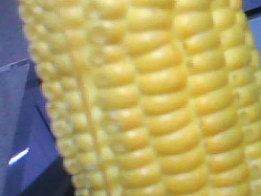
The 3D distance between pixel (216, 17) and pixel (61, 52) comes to 0.03 m.
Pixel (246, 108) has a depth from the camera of 0.09 m.
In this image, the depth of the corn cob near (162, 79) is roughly 0.08 m.
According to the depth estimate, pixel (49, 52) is 0.09 m from the camera.
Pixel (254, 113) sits 0.09 m from the camera.
